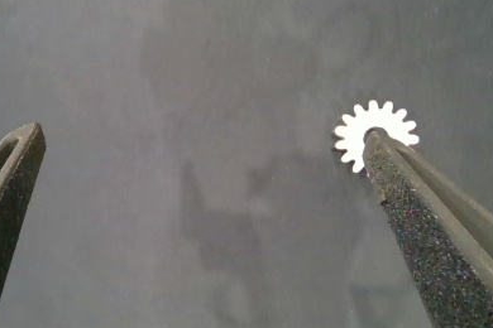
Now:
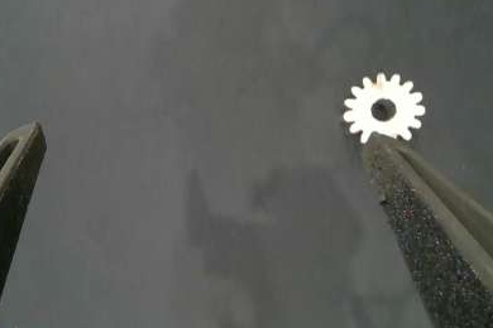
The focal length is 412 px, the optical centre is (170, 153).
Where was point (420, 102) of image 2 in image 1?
[413, 130]
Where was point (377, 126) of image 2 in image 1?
hidden
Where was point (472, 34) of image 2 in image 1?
[467, 56]
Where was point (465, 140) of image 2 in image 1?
[460, 166]
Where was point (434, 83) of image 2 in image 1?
[428, 107]
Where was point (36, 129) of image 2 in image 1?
on the gripper
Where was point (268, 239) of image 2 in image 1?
[258, 266]
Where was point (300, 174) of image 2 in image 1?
[290, 200]
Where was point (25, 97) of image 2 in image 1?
[8, 118]
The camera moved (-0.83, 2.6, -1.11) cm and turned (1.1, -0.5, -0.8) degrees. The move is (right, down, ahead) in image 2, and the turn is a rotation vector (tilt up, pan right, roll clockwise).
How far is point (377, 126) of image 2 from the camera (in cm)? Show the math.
Same point in image 1: hidden, so can't triangulate
Depth by eye: about 27.6 cm
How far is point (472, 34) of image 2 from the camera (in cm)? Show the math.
Same point in image 1: (467, 56)
Lens distortion: small
With the camera's turn undone = (467, 56) rotated by (-1.1, 0.5, 0.8) degrees = (472, 68)
Shift in y = 68 - 34 = 34 px
Pixels from centre = 68 - 153 = -85 px
Depth = (focal length * move down - pixels from centre * move ahead) / shift = (412 * 2.6 - (-85) * (-1.11)) / 34 = (1071.2 - 94.35) / 34 = 976.85 / 34 = 28.7 cm
